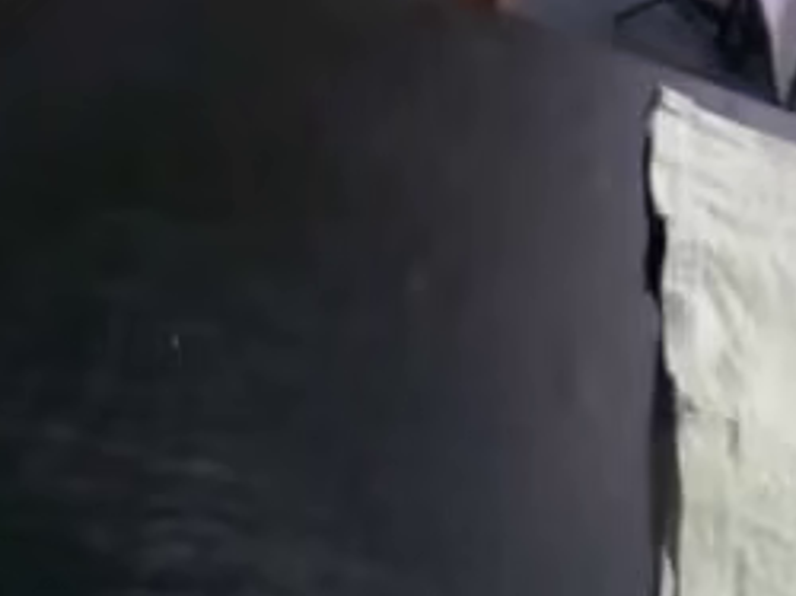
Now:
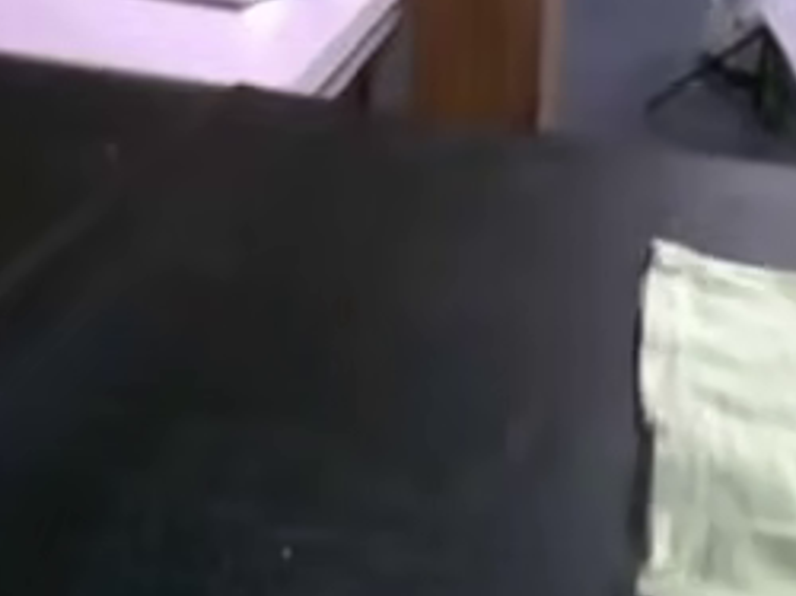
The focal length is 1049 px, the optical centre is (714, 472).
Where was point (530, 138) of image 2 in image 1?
[489, 12]
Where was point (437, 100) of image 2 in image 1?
out of view
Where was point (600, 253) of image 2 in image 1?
[533, 130]
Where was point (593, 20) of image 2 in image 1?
out of view
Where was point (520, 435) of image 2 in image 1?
[426, 280]
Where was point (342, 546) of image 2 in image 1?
[235, 346]
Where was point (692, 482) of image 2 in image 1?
moved
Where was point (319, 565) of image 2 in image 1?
[211, 359]
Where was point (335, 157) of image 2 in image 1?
out of view
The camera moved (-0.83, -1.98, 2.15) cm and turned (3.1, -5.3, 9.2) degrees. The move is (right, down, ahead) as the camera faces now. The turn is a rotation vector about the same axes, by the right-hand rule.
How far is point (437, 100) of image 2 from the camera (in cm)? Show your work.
Match in image 1: out of view, so can't triangulate
Estimated depth ≈ 112.5 cm
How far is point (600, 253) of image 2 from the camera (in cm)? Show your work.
Match in image 1: (533, 130)
Lens distortion: small
Corrected for the turn = (533, 130) rotated by (-3.1, 5.3, -9.2) degrees = (587, 220)
Disparity in y = 220 - 253 = -33 px
Pixels from centre = 220 - 472 = -252 px
Depth = (focal length × move down - pixels from centre × move ahead) / disparity = (1049 × (-1.98) - (-252) × 2.15) / (-33) = (-2077.02 - (-541.8)) / (-33) = -1535.22 / (-33) = 46.5 cm
